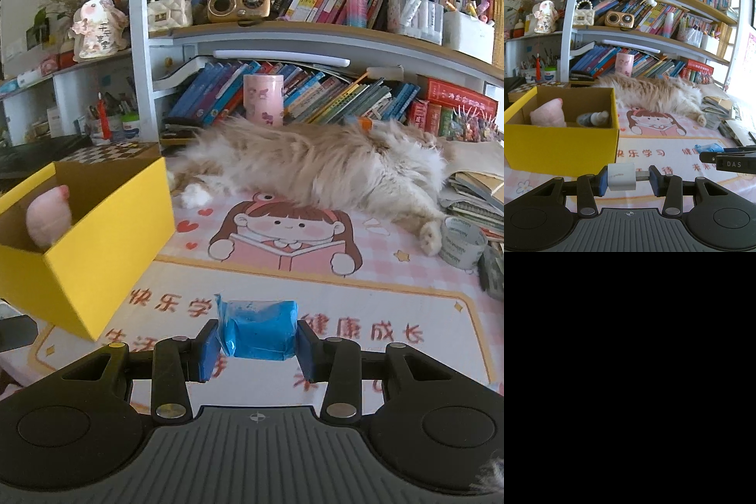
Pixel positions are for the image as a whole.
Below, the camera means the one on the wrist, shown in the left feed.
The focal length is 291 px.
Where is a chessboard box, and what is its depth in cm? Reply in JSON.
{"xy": [119, 149], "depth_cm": 60.8}
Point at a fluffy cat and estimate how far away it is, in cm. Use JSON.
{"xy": [313, 166], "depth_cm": 43.5}
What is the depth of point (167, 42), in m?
0.57
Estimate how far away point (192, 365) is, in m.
0.09
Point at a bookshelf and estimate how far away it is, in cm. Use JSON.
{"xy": [305, 96], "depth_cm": 58.9}
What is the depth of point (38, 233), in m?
0.30
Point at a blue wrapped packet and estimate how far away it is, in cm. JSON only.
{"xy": [259, 330], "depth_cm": 12.3}
